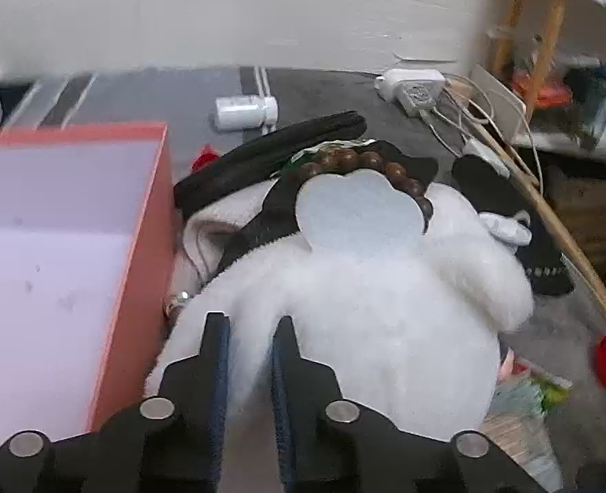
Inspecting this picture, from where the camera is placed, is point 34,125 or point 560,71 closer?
point 34,125

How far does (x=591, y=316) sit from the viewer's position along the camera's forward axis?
0.41 meters

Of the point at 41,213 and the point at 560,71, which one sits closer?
the point at 41,213

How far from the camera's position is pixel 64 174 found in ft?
1.05

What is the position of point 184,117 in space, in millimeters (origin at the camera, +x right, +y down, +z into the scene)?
(-150, -165, 516)

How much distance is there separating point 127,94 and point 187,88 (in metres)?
0.09

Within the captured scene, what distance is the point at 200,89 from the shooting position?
1.883 feet

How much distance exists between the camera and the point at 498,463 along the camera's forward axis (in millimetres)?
67

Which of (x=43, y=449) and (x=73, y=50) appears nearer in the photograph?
(x=43, y=449)

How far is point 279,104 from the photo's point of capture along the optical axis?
56.3cm

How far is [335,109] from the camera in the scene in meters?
0.57

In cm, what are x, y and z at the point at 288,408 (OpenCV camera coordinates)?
(-0.2, 3.5, 8.7)

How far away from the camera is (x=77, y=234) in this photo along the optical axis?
1.170 ft

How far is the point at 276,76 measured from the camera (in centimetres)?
63.2

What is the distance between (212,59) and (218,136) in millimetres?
296

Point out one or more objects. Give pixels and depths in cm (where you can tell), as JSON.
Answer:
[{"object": "open salmon-pink cardboard box", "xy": [140, 303]}, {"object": "fluffy white plush toy", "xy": [381, 303]}, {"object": "small white pill bottle", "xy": [246, 112], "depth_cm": 51.4}]

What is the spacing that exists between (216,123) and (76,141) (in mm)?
229

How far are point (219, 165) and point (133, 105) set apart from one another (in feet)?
0.85
